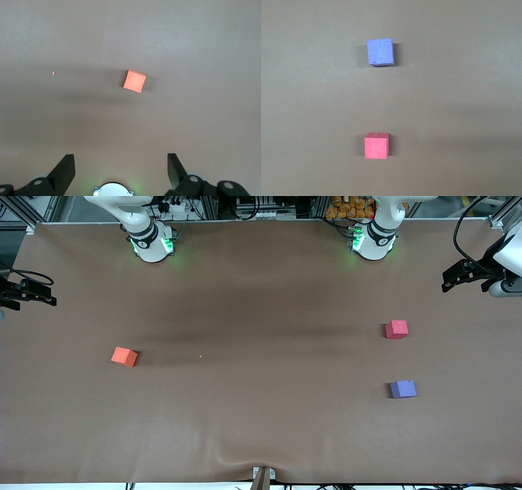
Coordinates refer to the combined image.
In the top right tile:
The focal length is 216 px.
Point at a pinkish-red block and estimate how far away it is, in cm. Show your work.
Location: (375, 146)
Endpoints: (364, 145), (388, 145)
Span in pixels = 388 - 364 = 24 px
Actual span ≈ 6.7 cm
Distance = focal length * actual span / span in pixels = 216 * 6.7 / 24 = 60.3 cm
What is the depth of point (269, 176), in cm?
67.9
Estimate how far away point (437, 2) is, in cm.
55.6
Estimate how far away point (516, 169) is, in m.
0.642
